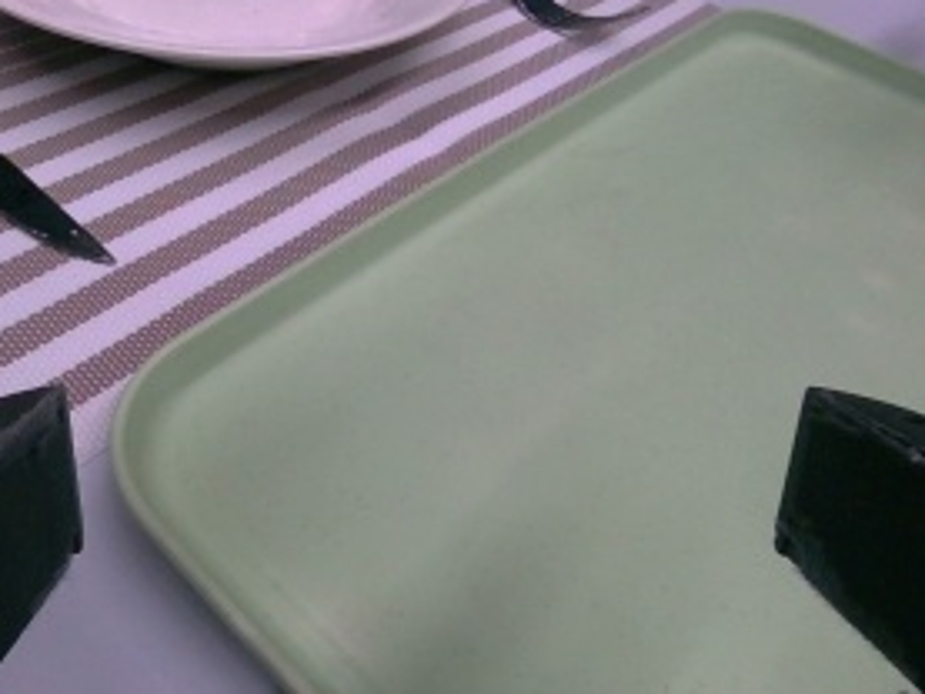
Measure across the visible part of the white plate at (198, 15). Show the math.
True size ≈ 14.0 cm
Opposite edges: (21, 16), (445, 16)
Size in the image = 445 - 21 = 424 px
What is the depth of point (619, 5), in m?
0.365
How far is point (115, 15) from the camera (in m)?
0.284
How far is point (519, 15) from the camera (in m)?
0.344
